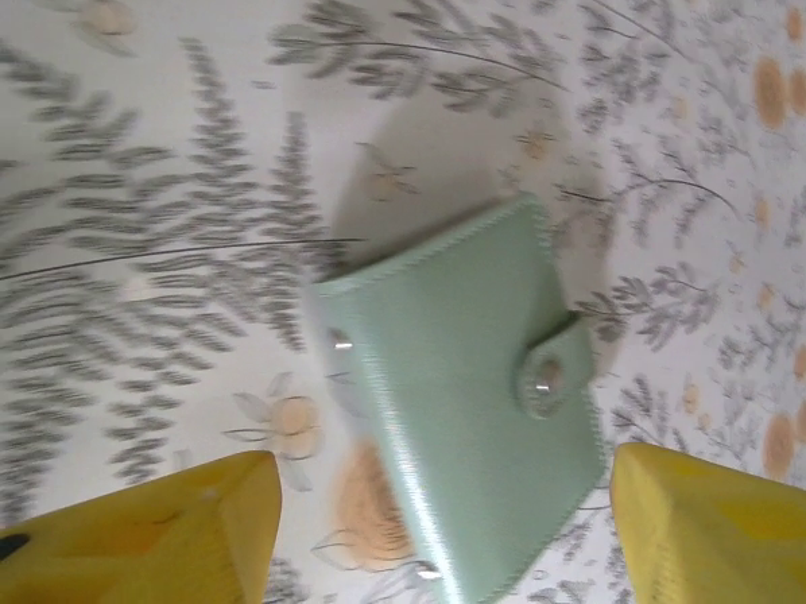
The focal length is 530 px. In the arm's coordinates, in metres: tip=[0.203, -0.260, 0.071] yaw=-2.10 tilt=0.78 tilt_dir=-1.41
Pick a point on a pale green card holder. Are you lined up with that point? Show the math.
Pale green card holder: at (465, 347)
Spot straight below the gripper: (315, 414)
Error right in the picture ~ 0.034 m
Error up in the picture ~ 0.017 m
Picture right, in the arm's axes = (cos(yaw), sin(yaw)) = (cos(-2.10), sin(-2.10)) = (-0.505, -0.863)
Picture up, in the arm's axes = (-sin(yaw), cos(yaw)) = (0.863, -0.505)
Move = error right * picture right + error up * picture up = 0.034 * (-0.505, -0.863) + 0.017 * (0.863, -0.505) = (-0.002, -0.038) m
New position = tip + move = (0.203, -0.260) + (-0.002, -0.038) = (0.201, -0.298) m
Length of the move = sqrt((-0.002)**2 + (-0.038)**2) = 0.038 m
Lined up (within 0.02 m)? 0.038 >= 0.02, so no
